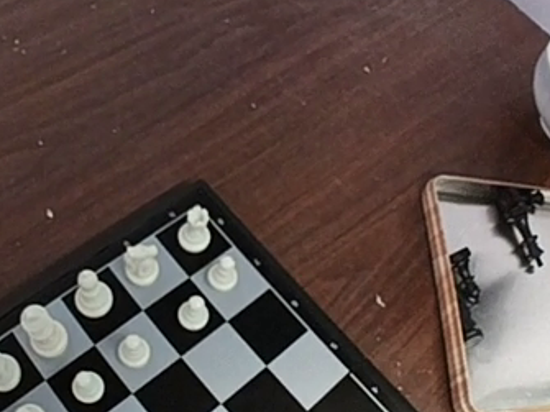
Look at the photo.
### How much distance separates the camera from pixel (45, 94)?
35.5 cm

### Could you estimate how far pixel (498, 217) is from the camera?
38.4 cm

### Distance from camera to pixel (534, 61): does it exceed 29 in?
no

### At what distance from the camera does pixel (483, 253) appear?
36.5 cm

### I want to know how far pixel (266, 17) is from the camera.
43.9 cm

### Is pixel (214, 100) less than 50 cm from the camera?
yes

